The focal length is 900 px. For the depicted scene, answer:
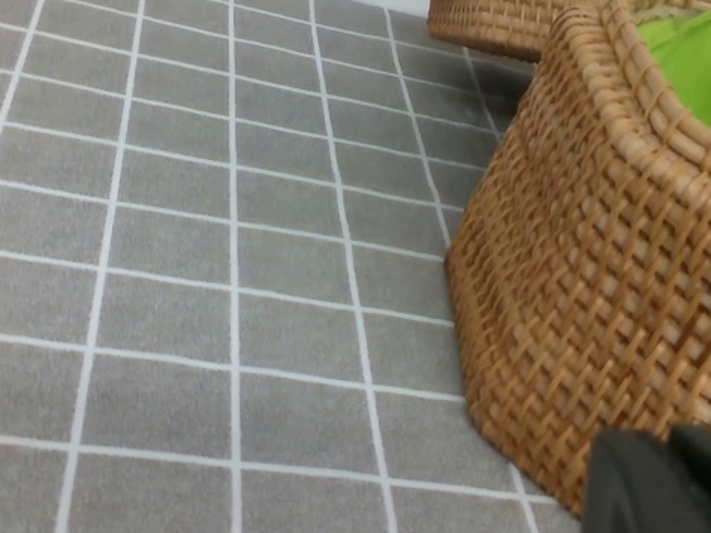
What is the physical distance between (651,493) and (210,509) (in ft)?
0.703

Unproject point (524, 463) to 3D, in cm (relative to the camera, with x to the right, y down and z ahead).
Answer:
(6.3, 7.3, 34.2)

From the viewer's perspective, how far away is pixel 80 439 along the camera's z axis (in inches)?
11.35

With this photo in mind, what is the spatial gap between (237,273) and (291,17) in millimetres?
252

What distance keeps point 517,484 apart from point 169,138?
224 mm

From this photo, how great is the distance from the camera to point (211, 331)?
345 millimetres

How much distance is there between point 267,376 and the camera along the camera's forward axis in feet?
1.105

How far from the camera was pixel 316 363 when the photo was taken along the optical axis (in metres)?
0.351

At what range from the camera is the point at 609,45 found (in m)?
0.331

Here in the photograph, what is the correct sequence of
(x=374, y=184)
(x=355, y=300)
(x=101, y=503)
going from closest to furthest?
(x=101, y=503) < (x=355, y=300) < (x=374, y=184)

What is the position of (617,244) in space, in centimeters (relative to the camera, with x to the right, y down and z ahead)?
(8.3, -0.7, 29.5)

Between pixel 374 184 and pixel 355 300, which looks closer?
pixel 355 300

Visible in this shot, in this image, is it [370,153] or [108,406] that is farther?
[370,153]

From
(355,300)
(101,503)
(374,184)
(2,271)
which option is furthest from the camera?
(374,184)

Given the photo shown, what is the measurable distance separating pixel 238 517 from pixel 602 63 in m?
0.197

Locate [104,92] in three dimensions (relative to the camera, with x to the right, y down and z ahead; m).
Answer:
(-0.124, -0.086, 0.439)

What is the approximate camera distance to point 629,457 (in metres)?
0.102

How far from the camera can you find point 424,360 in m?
0.374

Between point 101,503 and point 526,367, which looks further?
point 526,367

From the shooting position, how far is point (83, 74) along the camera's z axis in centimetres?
44.4

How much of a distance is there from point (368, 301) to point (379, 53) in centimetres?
23.8

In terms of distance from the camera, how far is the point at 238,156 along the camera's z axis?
0.437 meters

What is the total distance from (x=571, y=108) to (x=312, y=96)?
0.696 feet
